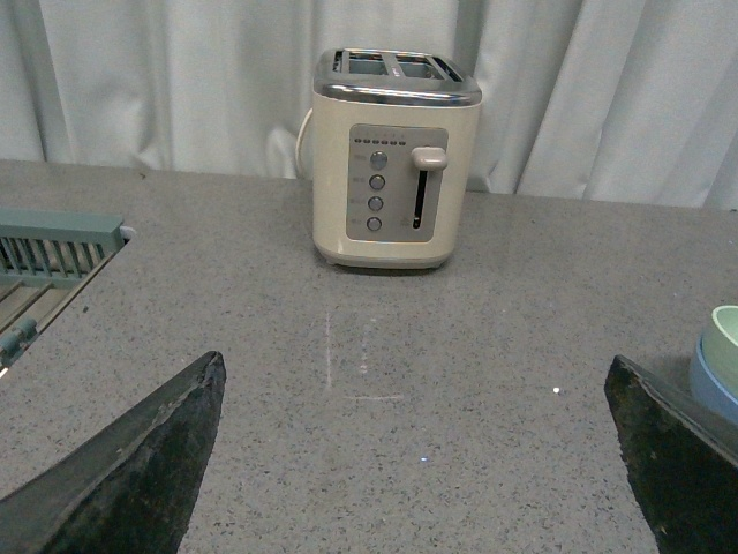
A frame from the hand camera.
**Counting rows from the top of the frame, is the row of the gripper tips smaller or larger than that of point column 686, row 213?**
larger

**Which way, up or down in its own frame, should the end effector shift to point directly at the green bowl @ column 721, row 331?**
down

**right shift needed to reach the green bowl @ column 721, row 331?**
yes

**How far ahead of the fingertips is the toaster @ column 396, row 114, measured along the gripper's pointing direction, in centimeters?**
33.1 cm

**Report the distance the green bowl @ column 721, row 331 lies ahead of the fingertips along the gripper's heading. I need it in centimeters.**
17.7 cm

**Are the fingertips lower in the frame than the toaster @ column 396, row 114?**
yes

